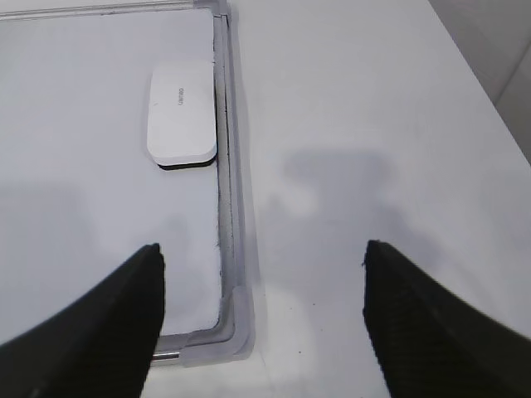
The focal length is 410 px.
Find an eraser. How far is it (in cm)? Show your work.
Position in the image: (181, 114)
Edges: (148, 114), (215, 114)
Apparent size = 215 - 148 = 67 px
True size ≈ 6.3 cm
Distance from the camera = focal length × true size / apparent size = 410 × 6.3 / 67 = 38.6 cm
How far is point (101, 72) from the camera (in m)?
0.465
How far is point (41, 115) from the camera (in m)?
0.424
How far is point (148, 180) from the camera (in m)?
0.372
